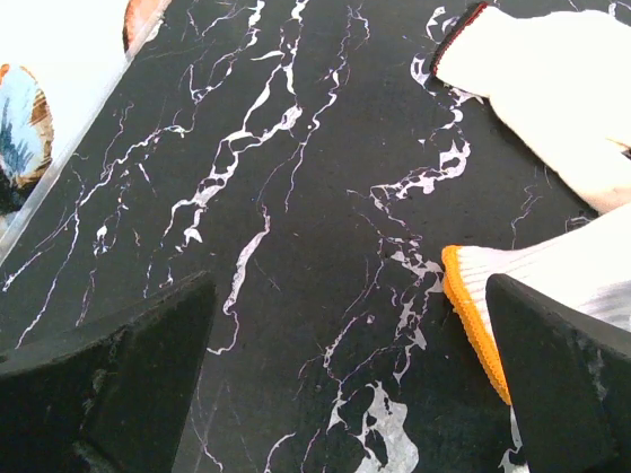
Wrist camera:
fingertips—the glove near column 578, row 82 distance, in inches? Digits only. 7.3
